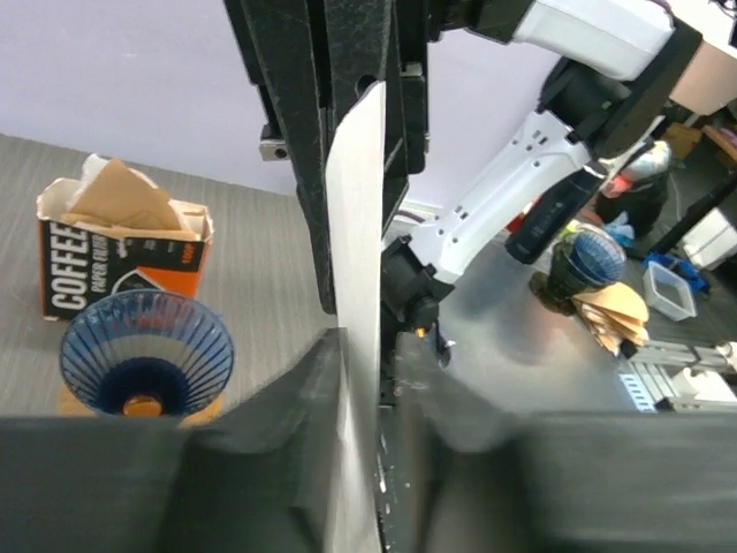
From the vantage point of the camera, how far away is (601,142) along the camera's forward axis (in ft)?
1.464

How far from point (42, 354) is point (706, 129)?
3264mm

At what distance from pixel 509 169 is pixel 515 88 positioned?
340 mm

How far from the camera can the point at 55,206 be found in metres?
0.430

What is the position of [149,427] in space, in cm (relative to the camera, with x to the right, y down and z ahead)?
(-1.5, 1.0, 3.5)

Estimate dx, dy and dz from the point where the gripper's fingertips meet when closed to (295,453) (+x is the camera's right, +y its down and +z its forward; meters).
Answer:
(-0.011, 0.006, -0.079)

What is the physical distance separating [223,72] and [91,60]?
0.526 ft

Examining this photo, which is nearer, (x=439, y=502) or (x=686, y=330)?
(x=439, y=502)

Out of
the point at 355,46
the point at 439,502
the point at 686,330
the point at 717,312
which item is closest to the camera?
the point at 439,502

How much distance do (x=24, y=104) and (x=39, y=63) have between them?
0.201 ft

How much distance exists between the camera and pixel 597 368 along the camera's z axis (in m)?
0.782

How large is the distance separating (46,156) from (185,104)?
0.188 metres

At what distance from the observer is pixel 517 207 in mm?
498

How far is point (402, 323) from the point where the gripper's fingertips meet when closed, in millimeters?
420

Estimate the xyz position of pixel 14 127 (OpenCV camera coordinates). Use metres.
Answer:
(-0.468, -0.197, 0.662)

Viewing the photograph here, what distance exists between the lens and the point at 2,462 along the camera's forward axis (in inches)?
1.28

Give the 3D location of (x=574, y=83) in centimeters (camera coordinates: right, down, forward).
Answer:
(18.9, -17.7, 45.3)

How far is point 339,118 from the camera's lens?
0.575 feet

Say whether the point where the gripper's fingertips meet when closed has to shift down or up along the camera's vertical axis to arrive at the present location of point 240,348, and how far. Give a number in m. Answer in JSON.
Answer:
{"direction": "down", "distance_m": 0.061}

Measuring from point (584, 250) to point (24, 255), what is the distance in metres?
0.765

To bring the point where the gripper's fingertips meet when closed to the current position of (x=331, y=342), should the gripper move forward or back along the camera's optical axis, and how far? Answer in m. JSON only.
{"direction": "back", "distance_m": 0.020}

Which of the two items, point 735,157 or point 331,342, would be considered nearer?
point 331,342

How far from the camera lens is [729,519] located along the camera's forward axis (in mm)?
30

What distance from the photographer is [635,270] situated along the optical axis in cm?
300.4

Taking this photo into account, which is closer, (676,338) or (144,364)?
(144,364)

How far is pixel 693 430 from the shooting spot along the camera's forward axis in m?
0.033

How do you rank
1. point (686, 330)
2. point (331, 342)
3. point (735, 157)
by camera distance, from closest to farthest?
point (331, 342), point (735, 157), point (686, 330)
